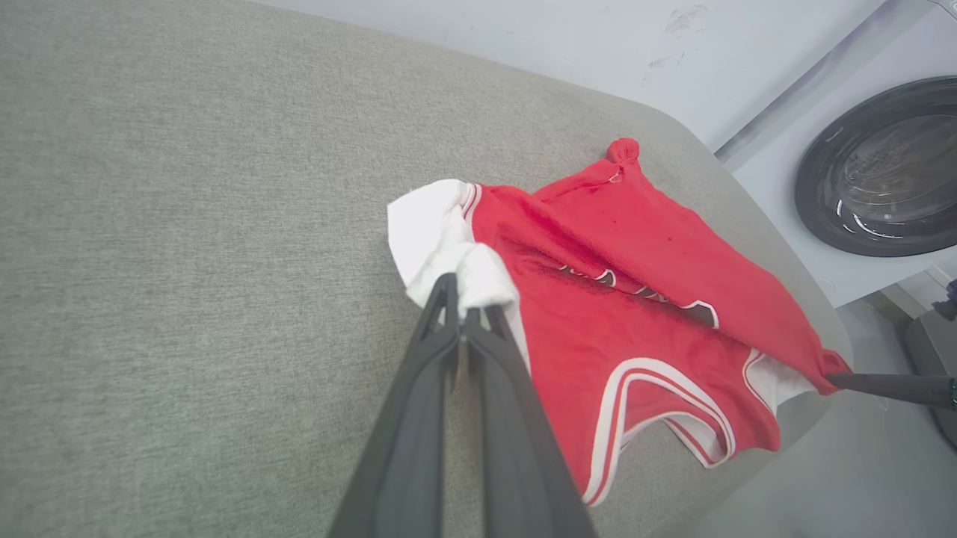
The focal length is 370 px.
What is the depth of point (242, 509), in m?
0.138
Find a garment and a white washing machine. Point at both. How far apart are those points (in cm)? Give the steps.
Garment: at (653, 320), depth ~ 28.6 cm
White washing machine: at (842, 155), depth ~ 90.9 cm
Offset in the image plane ~ 87.9 cm
Depth offset = 90.9 - 28.6 = 62.3 cm
Distance = sqrt(offset in the image plane**2 + depth offset**2) = sqrt(87.9**2 + 62.3**2) = 107.7 cm
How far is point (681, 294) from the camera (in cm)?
27.9
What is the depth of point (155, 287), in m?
0.159
